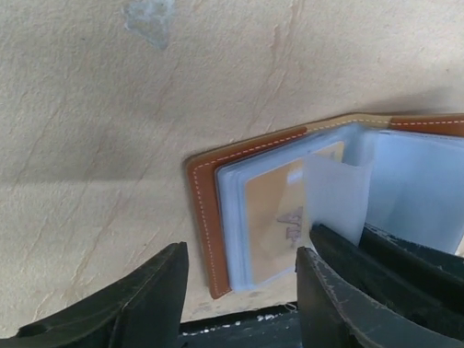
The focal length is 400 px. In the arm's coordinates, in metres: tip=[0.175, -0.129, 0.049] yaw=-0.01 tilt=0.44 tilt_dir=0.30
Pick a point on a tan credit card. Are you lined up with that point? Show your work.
Tan credit card: pixel (279, 226)
Spot straight below the gripper: (206, 187)
Gap right in the image ≈ 0.034 m
Gap up in the image ≈ -0.034 m
Image right, in the arm's axes = (cos(yaw), sin(yaw)) = (cos(-0.01), sin(-0.01)) = (1.000, -0.010)
Image up, in the arm's axes = (-sin(yaw), cos(yaw)) = (0.010, 1.000)
Move = gap right * image right + gap up * image up = 0.034 * (1.000, -0.010) + (-0.034) * (0.010, 1.000) = (0.034, -0.034) m
Target = tip + move = (0.175, -0.129) + (0.034, -0.034) = (0.209, -0.163) m
Length of the move = sqrt(0.034^2 + (-0.034)^2) = 0.048 m
Lined up (within 0.02 m)? 0.048 >= 0.02, so no
